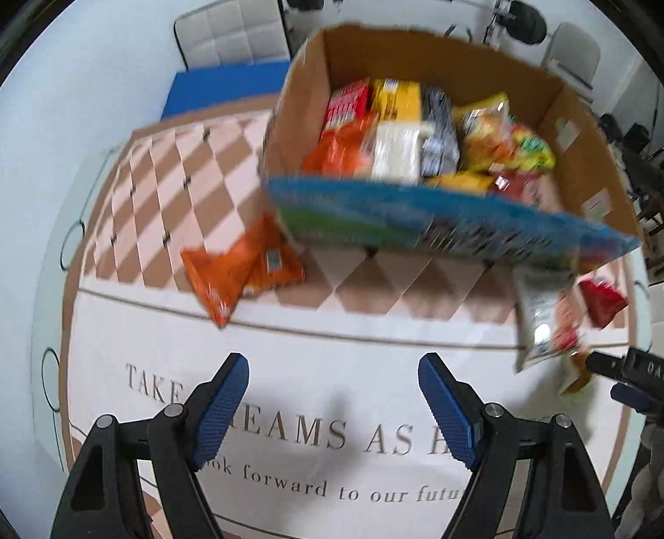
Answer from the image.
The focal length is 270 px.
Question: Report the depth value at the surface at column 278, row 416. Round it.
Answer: About 21 centimetres.

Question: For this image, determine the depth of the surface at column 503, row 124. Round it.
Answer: About 22 centimetres.

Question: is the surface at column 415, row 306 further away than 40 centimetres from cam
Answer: No.

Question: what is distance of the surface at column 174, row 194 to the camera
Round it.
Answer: About 30 centimetres.

